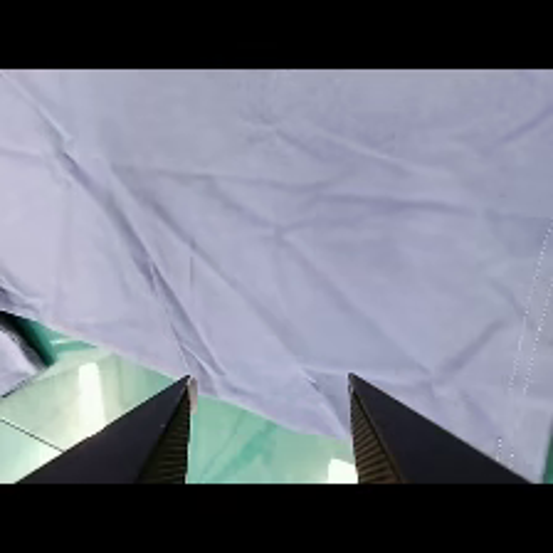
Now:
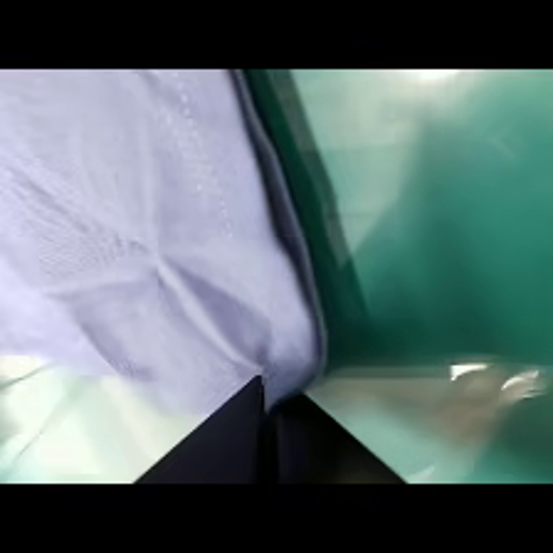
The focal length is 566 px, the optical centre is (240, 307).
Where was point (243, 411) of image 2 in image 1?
on the gripper
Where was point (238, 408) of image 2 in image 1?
on the gripper
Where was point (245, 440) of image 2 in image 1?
on the gripper
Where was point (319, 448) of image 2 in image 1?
on the gripper
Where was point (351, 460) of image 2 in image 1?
on the gripper
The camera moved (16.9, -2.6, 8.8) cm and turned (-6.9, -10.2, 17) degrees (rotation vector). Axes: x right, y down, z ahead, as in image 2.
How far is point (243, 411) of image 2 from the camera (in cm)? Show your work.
Match in image 1: it moves with the camera, so can't triangulate
Depth ≈ 13.8 cm
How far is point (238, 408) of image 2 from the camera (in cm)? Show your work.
Match in image 1: it moves with the camera, so can't triangulate
Depth ≈ 13.9 cm
